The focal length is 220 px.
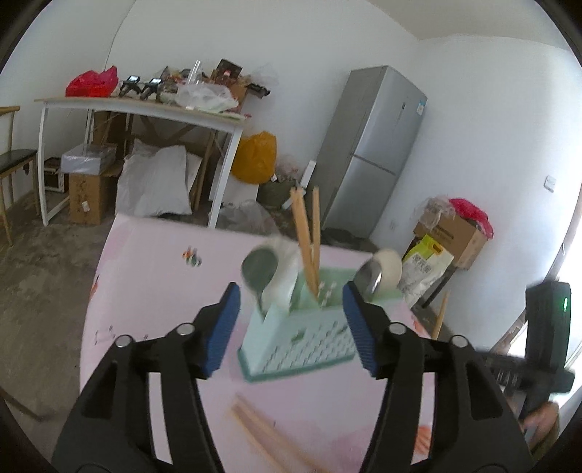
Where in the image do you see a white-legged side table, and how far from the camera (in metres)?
(142, 109), 0.621 metres

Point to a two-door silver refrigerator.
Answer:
(367, 146)

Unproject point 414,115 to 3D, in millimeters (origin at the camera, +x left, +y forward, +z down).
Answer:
(-1131, 1640, -1080)

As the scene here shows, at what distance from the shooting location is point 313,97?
6.240 ft

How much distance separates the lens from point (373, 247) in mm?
2129

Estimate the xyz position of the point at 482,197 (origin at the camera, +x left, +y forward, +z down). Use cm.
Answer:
(-140.8, 119.4, -25.4)

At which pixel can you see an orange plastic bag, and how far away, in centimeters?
(255, 158), 159.3 centimeters

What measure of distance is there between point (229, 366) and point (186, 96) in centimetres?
96.6

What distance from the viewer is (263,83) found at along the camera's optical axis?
161.0 cm

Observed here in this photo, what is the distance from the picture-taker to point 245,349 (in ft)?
0.74

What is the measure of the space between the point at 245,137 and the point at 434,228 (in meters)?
1.71

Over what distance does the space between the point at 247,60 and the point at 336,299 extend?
84.29 inches

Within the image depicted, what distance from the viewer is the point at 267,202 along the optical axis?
1.99 m

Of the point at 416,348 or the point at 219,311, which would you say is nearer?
the point at 416,348

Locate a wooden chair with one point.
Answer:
(15, 164)

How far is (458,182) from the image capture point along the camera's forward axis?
1400 mm

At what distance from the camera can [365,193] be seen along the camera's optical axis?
1906 millimetres

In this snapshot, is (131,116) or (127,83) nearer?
(127,83)

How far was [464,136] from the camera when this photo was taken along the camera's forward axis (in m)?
1.32

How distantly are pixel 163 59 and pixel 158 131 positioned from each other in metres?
0.73

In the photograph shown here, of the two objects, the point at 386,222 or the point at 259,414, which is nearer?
the point at 259,414
